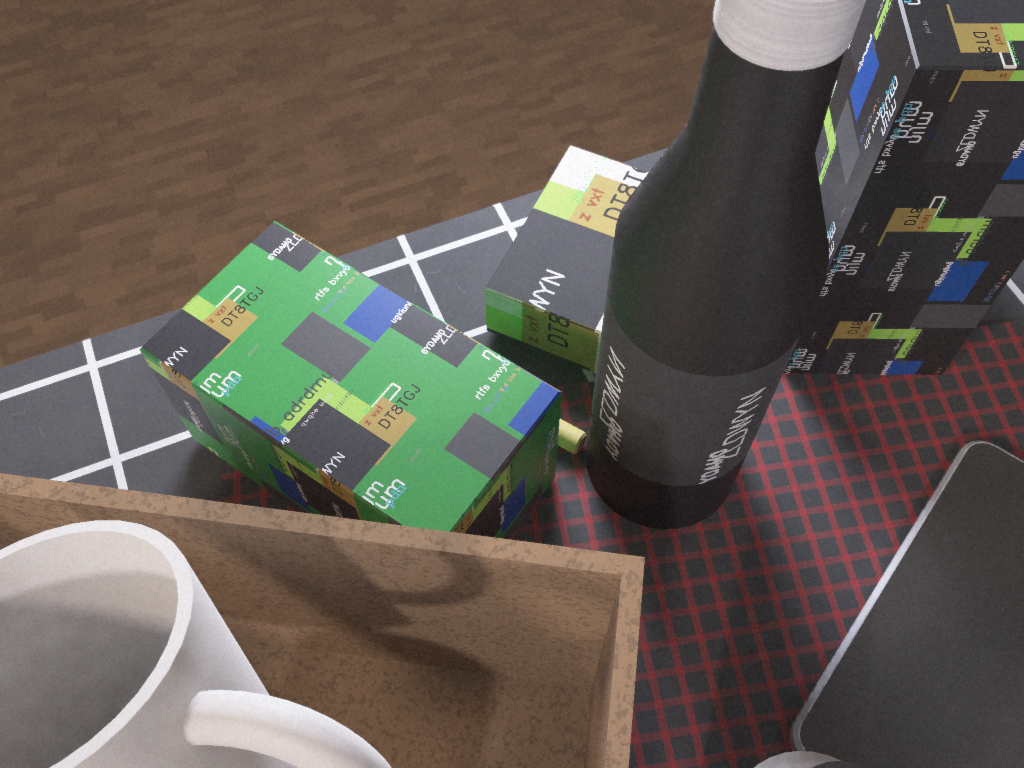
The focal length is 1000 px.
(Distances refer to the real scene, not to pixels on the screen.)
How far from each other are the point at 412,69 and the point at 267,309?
5.161 ft

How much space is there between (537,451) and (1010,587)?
0.180 m

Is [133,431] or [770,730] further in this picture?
[133,431]

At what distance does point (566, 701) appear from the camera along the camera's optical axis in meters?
0.351

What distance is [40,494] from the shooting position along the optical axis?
0.264 meters

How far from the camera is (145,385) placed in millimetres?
423

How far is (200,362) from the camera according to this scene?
344 millimetres

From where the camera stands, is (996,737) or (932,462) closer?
(996,737)

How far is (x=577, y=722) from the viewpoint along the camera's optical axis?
13.66 inches

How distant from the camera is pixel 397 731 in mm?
346

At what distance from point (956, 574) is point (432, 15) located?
1742 millimetres

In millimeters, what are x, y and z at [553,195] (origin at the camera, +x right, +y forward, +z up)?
(18, 429, 81)

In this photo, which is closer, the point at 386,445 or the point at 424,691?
the point at 386,445

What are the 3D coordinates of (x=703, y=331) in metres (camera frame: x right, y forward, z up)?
(0.051, 0.269, 0.014)

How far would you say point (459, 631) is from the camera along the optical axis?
0.315 metres

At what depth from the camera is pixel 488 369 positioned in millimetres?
342

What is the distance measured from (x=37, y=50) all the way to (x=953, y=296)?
1.906m
